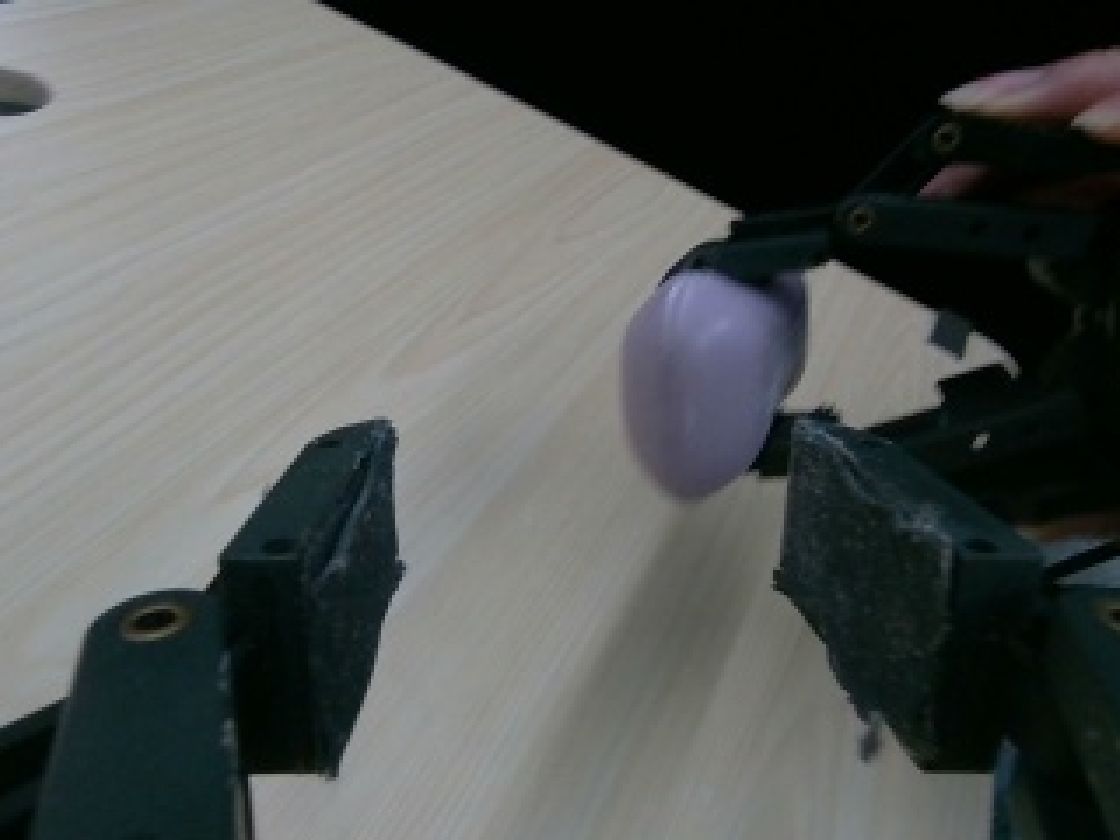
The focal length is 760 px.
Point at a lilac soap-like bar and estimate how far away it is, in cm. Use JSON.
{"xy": [715, 334], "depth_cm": 16.4}
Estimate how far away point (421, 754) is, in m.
0.207
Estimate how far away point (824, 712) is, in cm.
24.7
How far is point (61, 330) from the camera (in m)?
0.282
